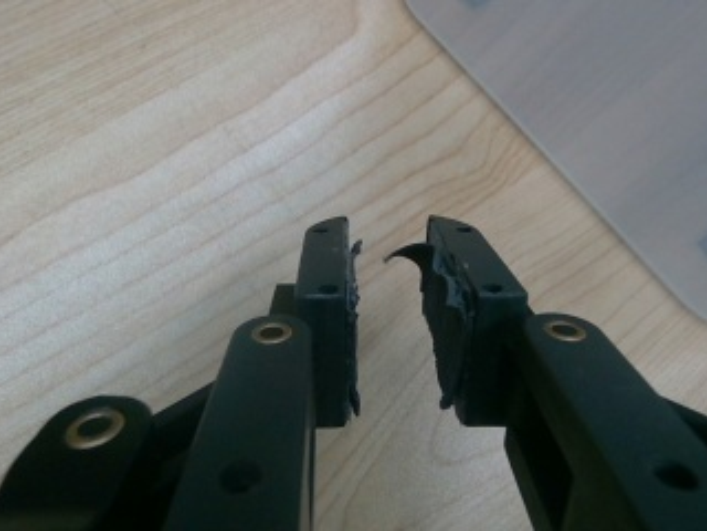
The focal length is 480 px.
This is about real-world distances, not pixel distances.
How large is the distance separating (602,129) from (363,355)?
0.110 m

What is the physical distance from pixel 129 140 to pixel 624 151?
155 mm

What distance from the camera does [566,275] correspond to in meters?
0.142

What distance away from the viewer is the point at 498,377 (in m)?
0.082

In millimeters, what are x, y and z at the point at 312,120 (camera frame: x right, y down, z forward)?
(-13, -45, 147)

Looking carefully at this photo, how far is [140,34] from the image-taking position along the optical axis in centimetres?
14.9

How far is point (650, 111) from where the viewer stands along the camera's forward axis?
0.536 feet

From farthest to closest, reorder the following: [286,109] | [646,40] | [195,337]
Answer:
[646,40] → [286,109] → [195,337]

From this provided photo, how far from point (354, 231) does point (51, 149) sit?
0.089 metres

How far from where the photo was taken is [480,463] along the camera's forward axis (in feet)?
0.405

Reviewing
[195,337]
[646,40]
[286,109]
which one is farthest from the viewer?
[646,40]

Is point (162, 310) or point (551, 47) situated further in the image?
point (551, 47)

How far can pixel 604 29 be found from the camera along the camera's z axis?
0.172 meters

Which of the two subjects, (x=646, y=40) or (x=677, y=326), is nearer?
(x=677, y=326)

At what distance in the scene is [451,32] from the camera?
0.527 ft

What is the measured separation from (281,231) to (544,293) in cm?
7.8

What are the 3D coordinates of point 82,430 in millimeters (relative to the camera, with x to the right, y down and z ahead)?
(-34, 21, 59)

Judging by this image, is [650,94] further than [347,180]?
Yes

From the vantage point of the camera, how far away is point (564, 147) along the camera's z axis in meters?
0.154

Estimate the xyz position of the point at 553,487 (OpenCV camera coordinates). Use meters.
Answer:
(0.028, 0.031, 0.066)

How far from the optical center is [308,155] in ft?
0.470

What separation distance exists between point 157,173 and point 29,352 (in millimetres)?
57

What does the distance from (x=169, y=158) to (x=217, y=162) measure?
1.4cm
